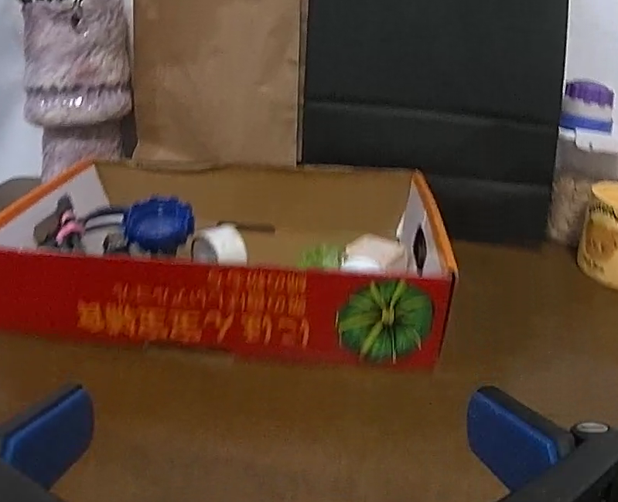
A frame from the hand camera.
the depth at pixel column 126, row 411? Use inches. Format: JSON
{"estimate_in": 12.1}

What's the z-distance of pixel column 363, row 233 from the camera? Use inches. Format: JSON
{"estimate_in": 21.9}

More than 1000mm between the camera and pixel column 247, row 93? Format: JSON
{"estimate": false}

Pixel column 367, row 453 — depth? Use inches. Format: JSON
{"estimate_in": 11.3}

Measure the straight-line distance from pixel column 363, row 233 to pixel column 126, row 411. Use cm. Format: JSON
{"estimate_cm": 31.3}

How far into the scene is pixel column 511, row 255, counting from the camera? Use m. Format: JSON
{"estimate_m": 0.539}

